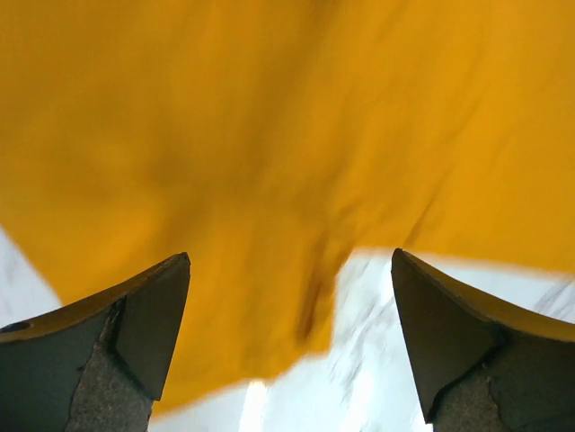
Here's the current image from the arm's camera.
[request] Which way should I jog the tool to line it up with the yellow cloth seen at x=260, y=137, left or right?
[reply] Hmm, left.
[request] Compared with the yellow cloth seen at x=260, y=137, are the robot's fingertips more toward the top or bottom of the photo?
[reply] The robot's fingertips are closer to the bottom edge than the yellow cloth seen at x=260, y=137.
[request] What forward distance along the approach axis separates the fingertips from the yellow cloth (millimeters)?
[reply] 72 millimeters along the approach axis.
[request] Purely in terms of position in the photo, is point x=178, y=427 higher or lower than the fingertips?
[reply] Point x=178, y=427 is lower in the photo.
